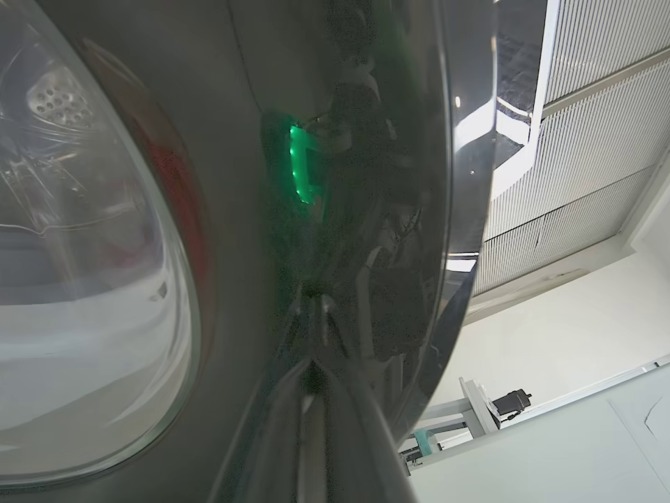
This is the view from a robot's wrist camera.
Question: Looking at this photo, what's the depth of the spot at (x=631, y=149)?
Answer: About 5.3 feet

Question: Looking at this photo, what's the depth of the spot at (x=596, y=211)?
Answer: About 6.2 feet

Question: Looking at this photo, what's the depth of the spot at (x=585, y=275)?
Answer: About 6.7 feet

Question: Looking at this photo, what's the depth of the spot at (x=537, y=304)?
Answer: About 6.7 feet

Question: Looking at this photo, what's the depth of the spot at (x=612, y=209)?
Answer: About 6.3 feet

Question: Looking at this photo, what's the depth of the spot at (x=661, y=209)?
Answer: About 6.1 feet

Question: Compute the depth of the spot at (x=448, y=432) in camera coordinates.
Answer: About 4.5 feet

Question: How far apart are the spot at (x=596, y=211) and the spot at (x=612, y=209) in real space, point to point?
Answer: About 0.4 feet

